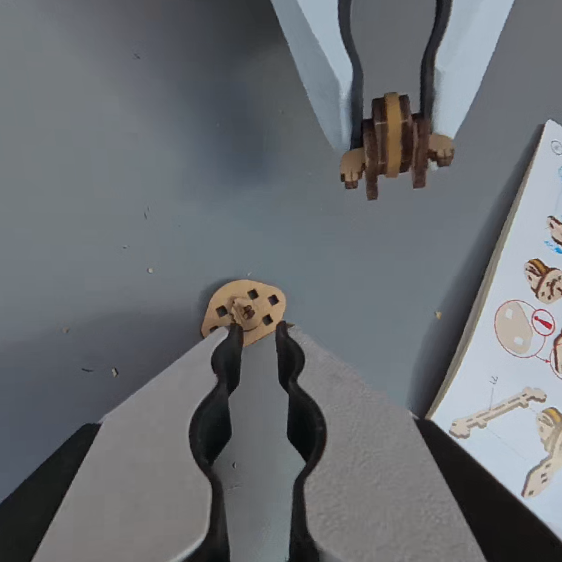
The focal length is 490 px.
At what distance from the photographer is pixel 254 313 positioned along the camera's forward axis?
16.8 cm

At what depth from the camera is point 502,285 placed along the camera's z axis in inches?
7.44

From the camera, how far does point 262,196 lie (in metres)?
0.187

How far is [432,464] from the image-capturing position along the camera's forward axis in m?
0.082

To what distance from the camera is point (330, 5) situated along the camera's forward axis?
0.128 m

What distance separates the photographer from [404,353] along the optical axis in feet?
0.600

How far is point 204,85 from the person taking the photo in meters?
0.194

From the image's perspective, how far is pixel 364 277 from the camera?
18.8cm

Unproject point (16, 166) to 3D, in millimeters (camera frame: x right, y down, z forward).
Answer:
(-88, -35, 169)

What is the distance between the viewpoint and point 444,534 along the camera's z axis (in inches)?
2.66
